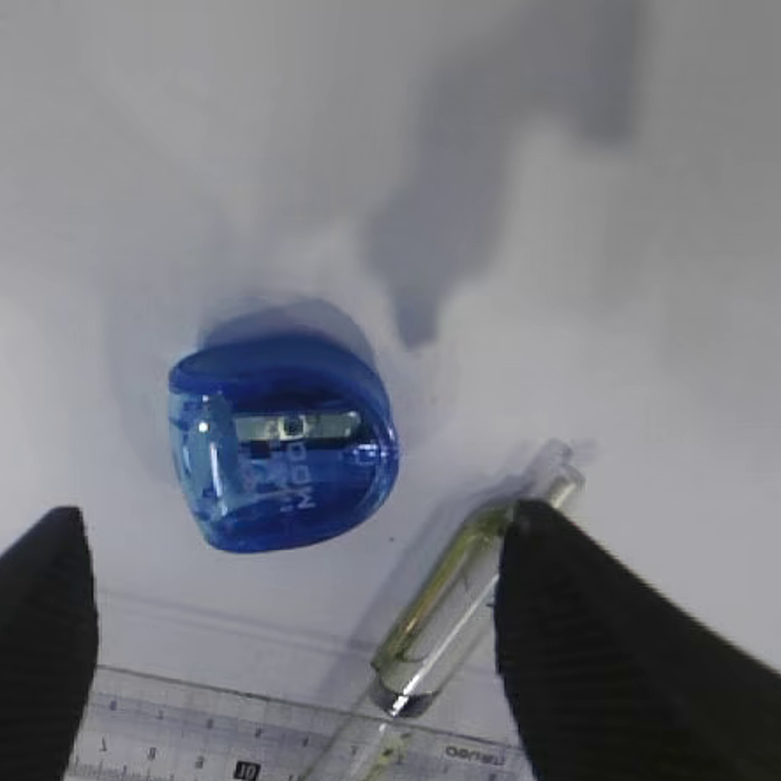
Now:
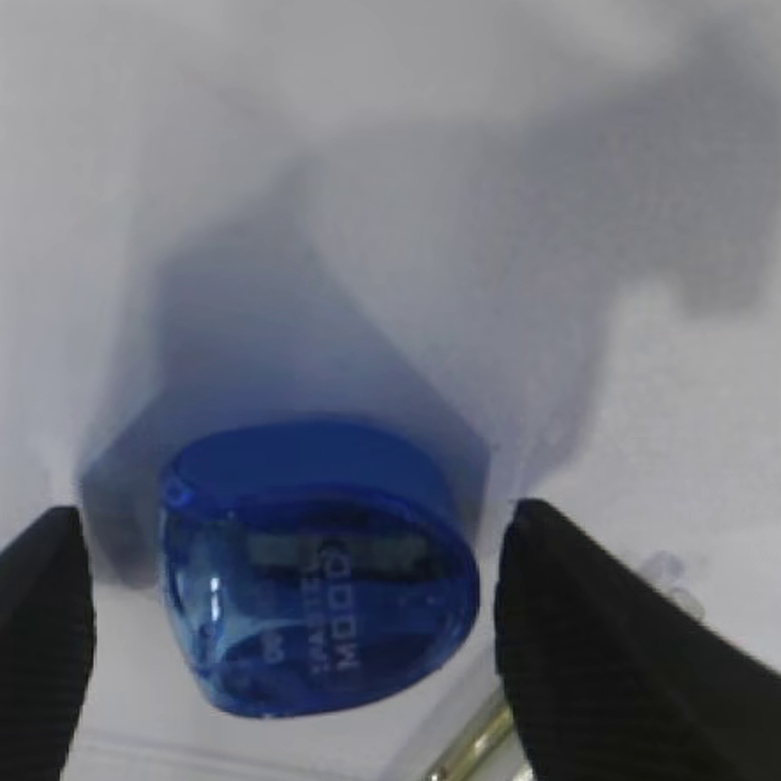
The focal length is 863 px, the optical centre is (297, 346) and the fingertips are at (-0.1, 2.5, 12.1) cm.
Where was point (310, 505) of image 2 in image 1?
[277, 385]
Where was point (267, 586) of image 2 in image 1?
[248, 454]
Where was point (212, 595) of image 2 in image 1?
[211, 462]
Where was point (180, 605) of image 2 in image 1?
[187, 472]
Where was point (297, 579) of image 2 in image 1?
[268, 450]
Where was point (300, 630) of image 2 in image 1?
[272, 486]
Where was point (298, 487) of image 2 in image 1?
[267, 375]
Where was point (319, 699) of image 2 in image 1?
[288, 537]
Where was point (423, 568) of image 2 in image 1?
[358, 436]
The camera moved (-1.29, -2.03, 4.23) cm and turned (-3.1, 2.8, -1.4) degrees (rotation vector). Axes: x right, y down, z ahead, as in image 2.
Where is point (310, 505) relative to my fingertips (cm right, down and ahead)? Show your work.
Same point in image 1: (277, 385)
Lens distortion: small
Corrected for the turn = (277, 385) rotated by (3.1, -2.8, 1.4) degrees = (234, 337)
Disparity in y = 337 - 505 = -168 px
Pixels from centre = 337 - 346 = -9 px
Depth = (focal length × move down - pixels from centre × move ahead) / disparity = (863 × (-2.03) - (-9) × 4.23) / (-168) = (-1751.89 - (-38.07)) / (-168) = -1713.82 / (-168) = 10.2 cm
Right of the camera = (x - centre x) × depth / focal length = (310 - 297) × 10.2 / 863 = 0.2 cm
Down from the camera = (y - centre y) × depth / focal length = (505 - 346) × 10.2 / 863 = 1.9 cm
Offset = (right, down, depth) - fingertips = (0.2, 1.9, 10.2) - (-0.1, 2.5, 12.1) = (0.3, -0.6, -1.9) cm
Would the fingertips close on that exact spot? maybe
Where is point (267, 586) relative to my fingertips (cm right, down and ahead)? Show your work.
Same point in image 1: (248, 454)
Lens distortion: small
Corrected for the turn = (248, 454) rotated by (3.1, -2.8, 1.4) degrees = (204, 405)
Disparity in y = 405 - 586 = -181 px
Pixels from centre = 405 - 346 = 59 px
Depth = (focal length × move down - pixels from centre × move ahead) / disparity = (863 × (-2.03) - 59 × 4.23) / (-181) = (-1751.89 - 249.57) / (-181) = -2001.46 / (-181) = 11.1 cm
Right of the camera = (x - centre x) × depth / focal length = (267 - 297) × 11.1 / 863 = -0.4 cm
Down from the camera = (y - centre y) × depth / focal length = (586 - 346) × 11.1 / 863 = 3.1 cm
Offset = (right, down, depth) - fingertips = (-0.4, 3.1, 11.1) - (-0.1, 2.5, 12.1) = (-0.3, 0.6, -1.0) cm
Would the fingertips close on that exact spot? yes
